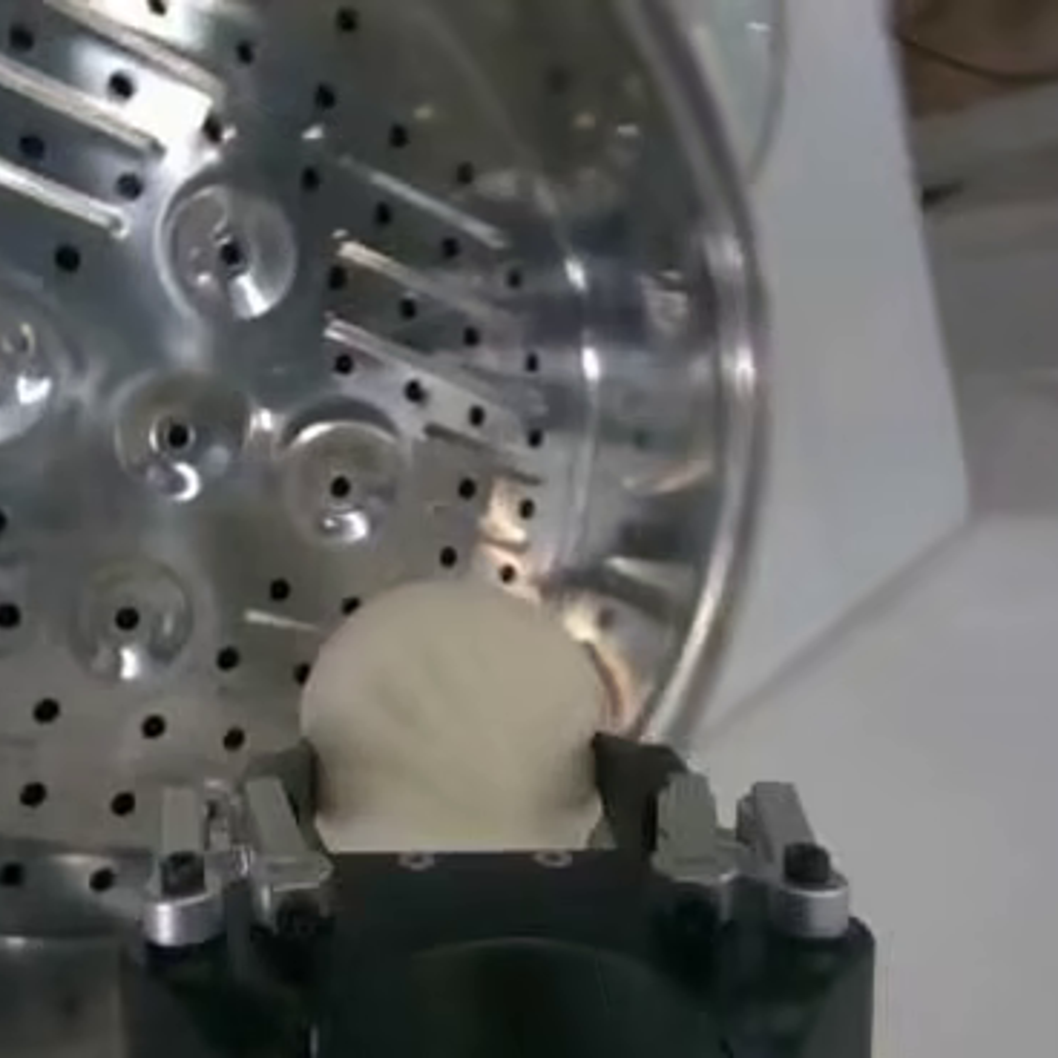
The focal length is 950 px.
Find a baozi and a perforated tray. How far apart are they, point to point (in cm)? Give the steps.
Baozi: at (449, 714), depth ≈ 22.5 cm
Perforated tray: at (41, 432), depth ≈ 23.9 cm
Offset across the image ≈ 12.4 cm
Depth offset = 23.9 − 22.5 = 1.4 cm
Total distance = √(offset across the image² + depth offset²) = √(12.4² + 1.4²) = 12.5 cm
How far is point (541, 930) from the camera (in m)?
0.144
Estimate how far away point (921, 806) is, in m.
0.492
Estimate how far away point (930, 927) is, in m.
0.431
